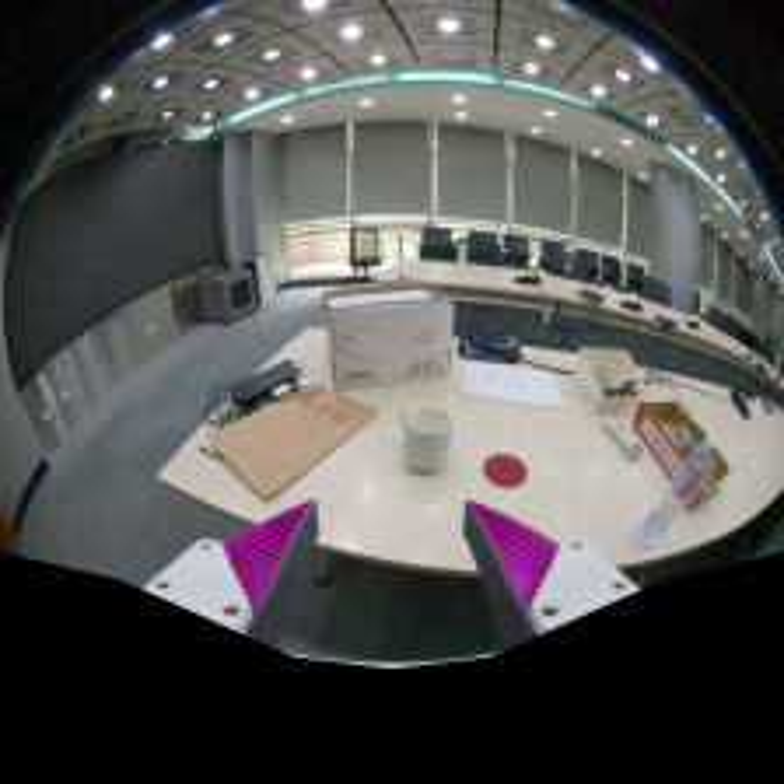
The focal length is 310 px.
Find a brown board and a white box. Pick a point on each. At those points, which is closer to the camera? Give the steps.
Brown board: at (288, 439), depth ≈ 63.5 cm
White box: at (390, 337), depth ≈ 74.9 cm
Comparison: 63.5 < 74.9
Closer to the camera: brown board
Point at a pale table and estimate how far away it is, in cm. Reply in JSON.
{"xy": [351, 491], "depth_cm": 52.7}
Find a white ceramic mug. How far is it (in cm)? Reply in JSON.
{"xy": [428, 439], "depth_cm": 51.4}
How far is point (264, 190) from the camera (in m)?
3.67
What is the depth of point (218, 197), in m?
3.13
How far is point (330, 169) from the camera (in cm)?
415.0
